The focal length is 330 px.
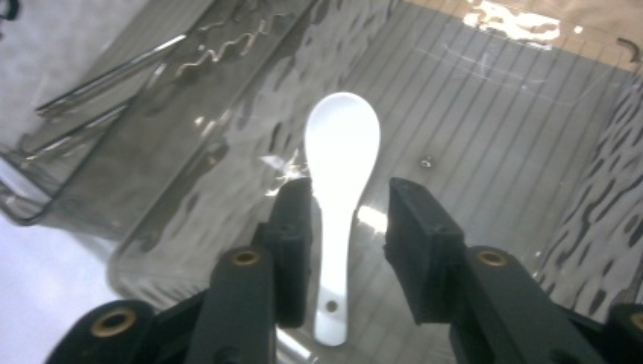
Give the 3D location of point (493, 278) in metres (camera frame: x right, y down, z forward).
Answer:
(0.033, 0.018, 0.062)

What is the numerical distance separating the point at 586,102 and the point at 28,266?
14.38 inches

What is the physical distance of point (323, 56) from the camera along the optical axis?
0.185m

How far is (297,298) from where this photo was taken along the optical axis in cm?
7.7

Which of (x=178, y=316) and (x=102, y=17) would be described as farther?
(x=102, y=17)

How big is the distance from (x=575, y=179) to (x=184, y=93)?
21.5 centimetres

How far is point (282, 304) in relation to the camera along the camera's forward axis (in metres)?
0.076

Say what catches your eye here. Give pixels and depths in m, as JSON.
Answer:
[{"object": "white spoon", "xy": [341, 137], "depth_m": 0.188}]

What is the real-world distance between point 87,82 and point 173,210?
0.192 m

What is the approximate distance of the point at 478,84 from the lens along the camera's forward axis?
20.6 centimetres

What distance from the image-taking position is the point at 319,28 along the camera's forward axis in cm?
16.7

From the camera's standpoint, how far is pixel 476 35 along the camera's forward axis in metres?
0.218

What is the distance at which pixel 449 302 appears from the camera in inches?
3.02

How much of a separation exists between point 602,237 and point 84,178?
0.215 m

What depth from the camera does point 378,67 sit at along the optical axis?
0.726 feet

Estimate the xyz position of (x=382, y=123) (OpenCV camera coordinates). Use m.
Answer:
(0.039, -0.037, 0.207)

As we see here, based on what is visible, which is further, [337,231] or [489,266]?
[337,231]
